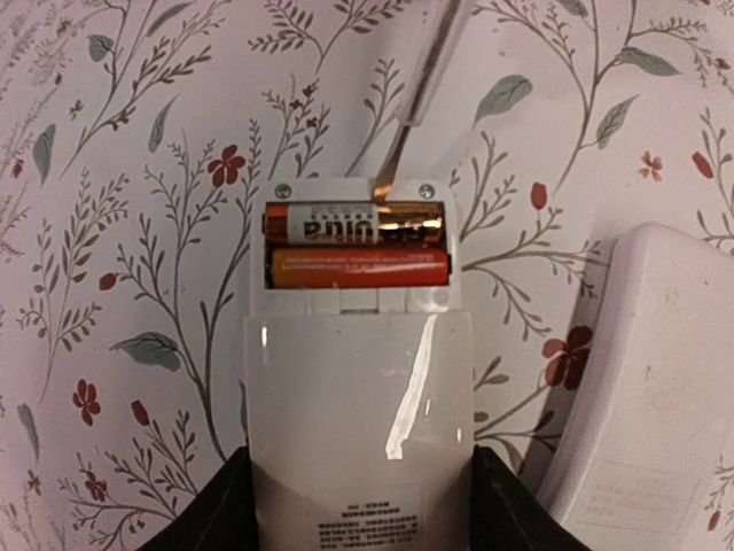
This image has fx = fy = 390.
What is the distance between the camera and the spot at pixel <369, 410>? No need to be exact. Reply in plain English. Close to 8 cm.
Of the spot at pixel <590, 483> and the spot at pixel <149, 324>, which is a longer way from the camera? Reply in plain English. The spot at pixel <149, 324>.
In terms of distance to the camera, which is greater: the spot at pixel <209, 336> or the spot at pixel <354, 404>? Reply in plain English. That would be the spot at pixel <209, 336>.
